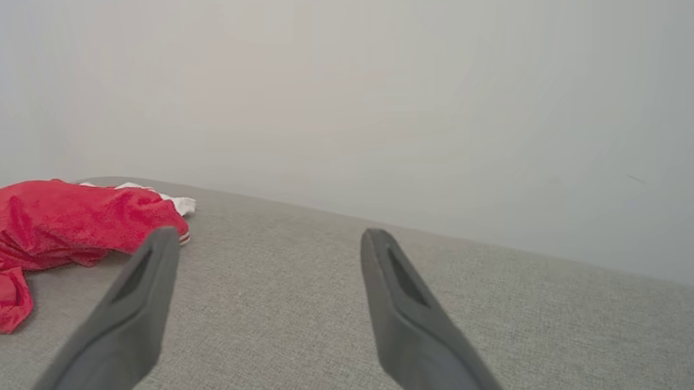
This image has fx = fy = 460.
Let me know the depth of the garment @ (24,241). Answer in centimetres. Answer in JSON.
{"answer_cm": 33.5}
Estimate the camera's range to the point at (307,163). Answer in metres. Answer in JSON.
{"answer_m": 0.679}
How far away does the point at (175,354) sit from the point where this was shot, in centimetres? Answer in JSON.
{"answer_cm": 29.9}
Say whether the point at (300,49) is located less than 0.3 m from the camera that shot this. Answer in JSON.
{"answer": false}
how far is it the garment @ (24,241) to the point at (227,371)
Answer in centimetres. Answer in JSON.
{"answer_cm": 19.8}
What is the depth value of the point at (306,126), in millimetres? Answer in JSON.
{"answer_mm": 655}
